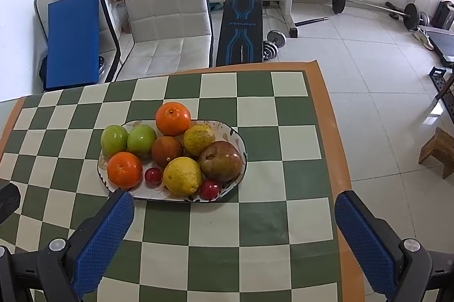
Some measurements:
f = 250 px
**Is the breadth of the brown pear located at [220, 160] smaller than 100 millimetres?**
yes

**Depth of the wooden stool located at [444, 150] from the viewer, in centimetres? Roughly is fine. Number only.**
97

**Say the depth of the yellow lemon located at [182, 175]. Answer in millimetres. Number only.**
350

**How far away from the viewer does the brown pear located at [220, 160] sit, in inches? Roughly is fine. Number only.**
14

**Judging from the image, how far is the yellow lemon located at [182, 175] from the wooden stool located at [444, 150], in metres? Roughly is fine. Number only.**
1.38

